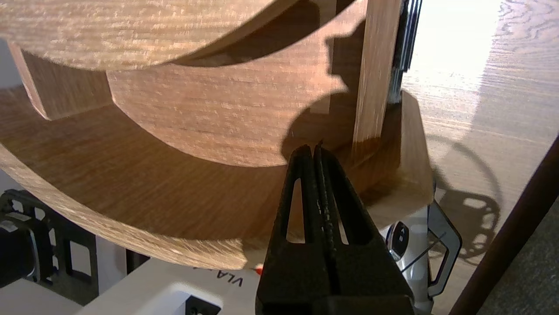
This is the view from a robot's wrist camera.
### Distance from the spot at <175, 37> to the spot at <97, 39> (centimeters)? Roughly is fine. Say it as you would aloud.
Five centimetres

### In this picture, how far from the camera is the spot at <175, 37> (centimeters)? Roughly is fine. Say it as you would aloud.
Twelve centimetres

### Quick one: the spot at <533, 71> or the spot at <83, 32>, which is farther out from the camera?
The spot at <533, 71>

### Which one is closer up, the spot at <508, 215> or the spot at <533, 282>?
The spot at <533, 282>

